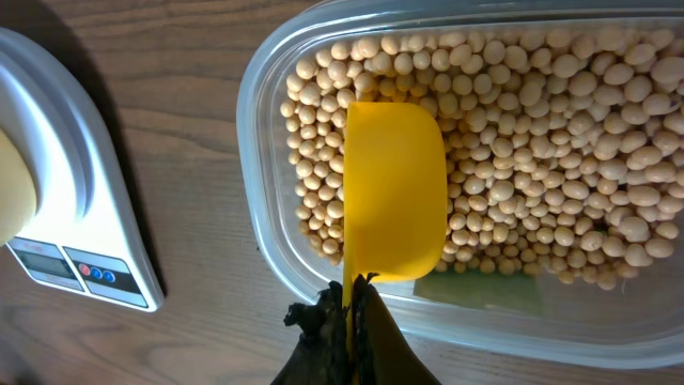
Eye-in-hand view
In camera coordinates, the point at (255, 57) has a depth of 11 centimetres.
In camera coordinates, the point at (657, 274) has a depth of 12 centimetres.
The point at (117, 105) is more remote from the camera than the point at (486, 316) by 10 centimetres.
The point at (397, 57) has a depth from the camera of 11 centimetres.
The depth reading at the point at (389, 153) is 11 centimetres.
